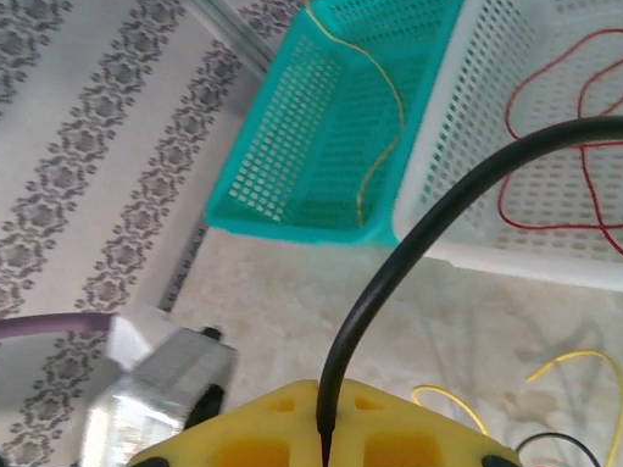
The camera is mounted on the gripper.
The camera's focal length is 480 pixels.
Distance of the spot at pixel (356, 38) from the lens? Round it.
Roughly 66 centimeters from the viewpoint.
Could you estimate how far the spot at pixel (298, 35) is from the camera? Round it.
65 centimeters from the camera.
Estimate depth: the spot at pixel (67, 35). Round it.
65 centimeters or so.
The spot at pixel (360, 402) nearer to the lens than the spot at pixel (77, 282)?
Yes
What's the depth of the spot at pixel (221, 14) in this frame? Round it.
Roughly 79 centimeters from the viewpoint.
